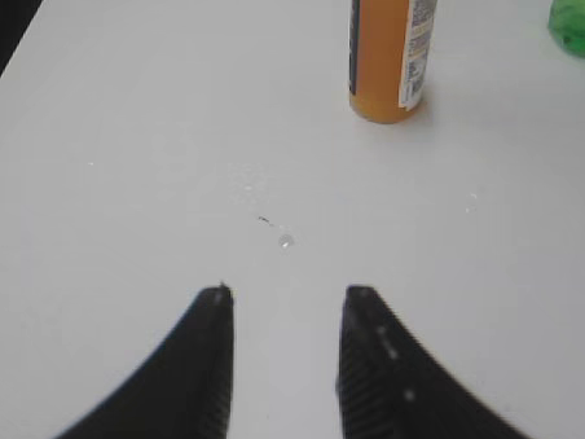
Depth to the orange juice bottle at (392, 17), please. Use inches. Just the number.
14.4

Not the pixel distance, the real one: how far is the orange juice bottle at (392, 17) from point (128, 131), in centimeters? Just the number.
20.9

